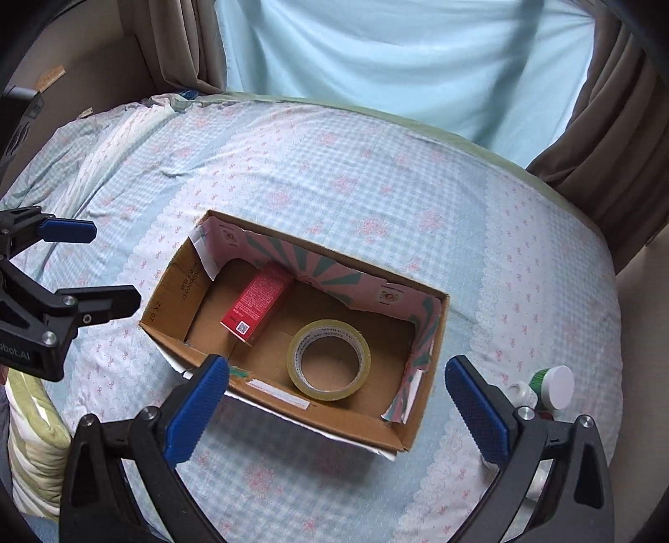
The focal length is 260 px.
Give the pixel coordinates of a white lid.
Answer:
[553,389]

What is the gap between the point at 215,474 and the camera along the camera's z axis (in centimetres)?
24.1

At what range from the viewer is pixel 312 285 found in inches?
13.65

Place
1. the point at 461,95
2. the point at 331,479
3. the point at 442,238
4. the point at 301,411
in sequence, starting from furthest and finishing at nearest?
1. the point at 461,95
2. the point at 442,238
3. the point at 331,479
4. the point at 301,411

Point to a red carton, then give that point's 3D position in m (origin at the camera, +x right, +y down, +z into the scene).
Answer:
[255,301], at (-0.099, 0.019, 0.307)

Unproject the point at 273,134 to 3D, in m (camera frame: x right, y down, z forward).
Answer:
(-0.147, -0.362, 0.523)

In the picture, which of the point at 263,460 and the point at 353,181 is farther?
the point at 353,181

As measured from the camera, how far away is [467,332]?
336mm

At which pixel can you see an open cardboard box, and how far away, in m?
(167, 301), 0.268 m

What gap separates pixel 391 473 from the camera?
257 mm

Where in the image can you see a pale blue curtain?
[397,54]

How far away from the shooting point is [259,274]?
0.322 meters

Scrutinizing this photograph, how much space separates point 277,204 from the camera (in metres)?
0.426

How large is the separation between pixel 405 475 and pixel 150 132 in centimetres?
106.8

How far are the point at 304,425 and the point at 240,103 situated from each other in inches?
32.87

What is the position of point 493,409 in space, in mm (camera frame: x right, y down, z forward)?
(55, 43, 69)

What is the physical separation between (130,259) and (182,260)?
0.224 meters

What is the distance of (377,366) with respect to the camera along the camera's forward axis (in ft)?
1.029

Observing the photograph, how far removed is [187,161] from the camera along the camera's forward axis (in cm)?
49.3

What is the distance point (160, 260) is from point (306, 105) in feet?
1.778

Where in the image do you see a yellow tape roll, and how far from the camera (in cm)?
(328, 360), 32.1 cm

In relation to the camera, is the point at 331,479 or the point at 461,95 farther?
the point at 461,95

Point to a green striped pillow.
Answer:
(29, 442)
